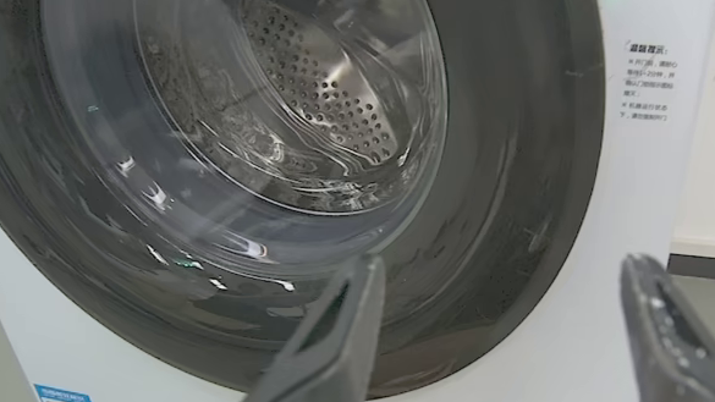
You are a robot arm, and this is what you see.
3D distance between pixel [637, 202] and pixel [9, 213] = 48.8 centimetres.
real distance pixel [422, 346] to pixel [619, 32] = 25.5 centimetres.
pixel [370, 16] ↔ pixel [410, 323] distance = 22.1 centimetres.
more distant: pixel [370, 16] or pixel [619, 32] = Pixel [370, 16].
